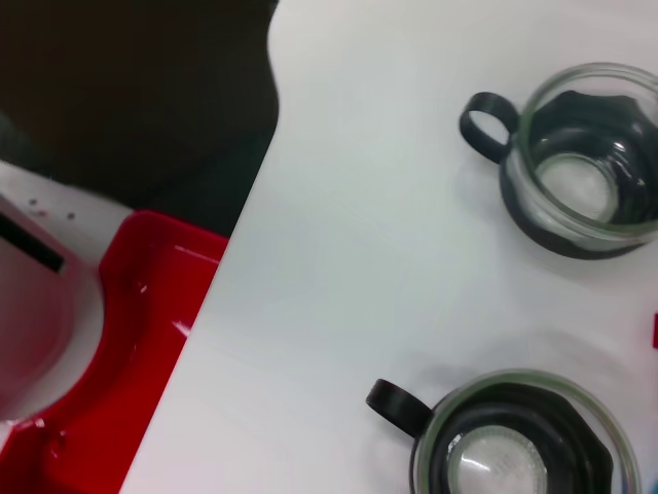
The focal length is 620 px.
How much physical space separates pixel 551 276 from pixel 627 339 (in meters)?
0.04

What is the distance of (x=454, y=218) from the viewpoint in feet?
0.98

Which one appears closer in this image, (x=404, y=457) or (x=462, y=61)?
(x=404, y=457)

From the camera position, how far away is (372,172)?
30.7 cm

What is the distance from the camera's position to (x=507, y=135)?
12.12 inches

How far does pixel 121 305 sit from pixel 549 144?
591 millimetres

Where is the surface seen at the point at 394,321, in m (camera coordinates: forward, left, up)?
(0.284, -0.027, -0.033)

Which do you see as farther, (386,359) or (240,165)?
(240,165)

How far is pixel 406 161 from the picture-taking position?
12.12 inches

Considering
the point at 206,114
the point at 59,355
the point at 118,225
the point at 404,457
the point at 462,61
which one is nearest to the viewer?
the point at 404,457

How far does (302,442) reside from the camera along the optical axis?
27.0cm

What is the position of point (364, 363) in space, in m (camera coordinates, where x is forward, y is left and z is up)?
(0.279, -0.013, -0.051)

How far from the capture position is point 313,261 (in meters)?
0.29

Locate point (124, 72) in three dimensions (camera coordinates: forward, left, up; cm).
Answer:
(101.4, 33.9, 28.6)

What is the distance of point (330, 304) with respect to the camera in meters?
0.29

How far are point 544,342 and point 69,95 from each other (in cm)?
94.5

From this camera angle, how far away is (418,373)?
27.7 centimetres

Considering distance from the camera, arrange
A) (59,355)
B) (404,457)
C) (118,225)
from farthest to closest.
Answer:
(118,225)
(59,355)
(404,457)

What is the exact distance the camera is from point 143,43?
3.336 ft

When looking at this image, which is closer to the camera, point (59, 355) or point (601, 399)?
point (601, 399)

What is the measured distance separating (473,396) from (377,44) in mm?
186

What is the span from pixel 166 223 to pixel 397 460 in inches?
23.14

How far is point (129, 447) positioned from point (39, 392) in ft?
0.39
